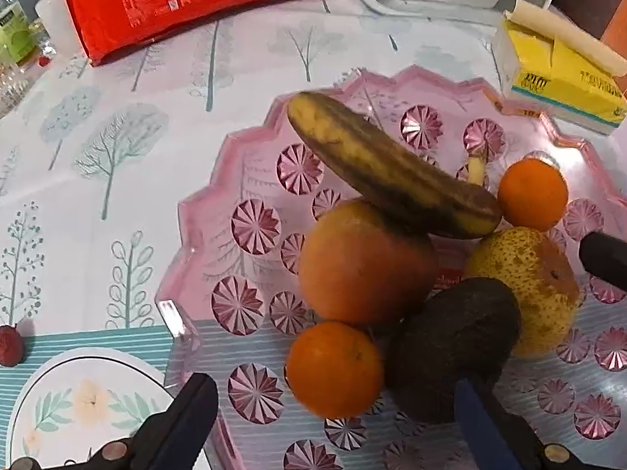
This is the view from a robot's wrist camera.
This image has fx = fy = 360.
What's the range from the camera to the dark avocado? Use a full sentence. The image puts the dark avocado at a depth of 5.3 inches.
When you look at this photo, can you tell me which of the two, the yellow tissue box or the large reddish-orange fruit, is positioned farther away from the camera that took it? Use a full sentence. Measured from the camera, the farther of the yellow tissue box and the large reddish-orange fruit is the yellow tissue box.
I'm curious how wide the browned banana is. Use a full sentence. To grasp the browned banana, the gripper must open about 1.1 inches.
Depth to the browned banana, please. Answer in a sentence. The camera's distance to the browned banana comes out to 5.5 inches.
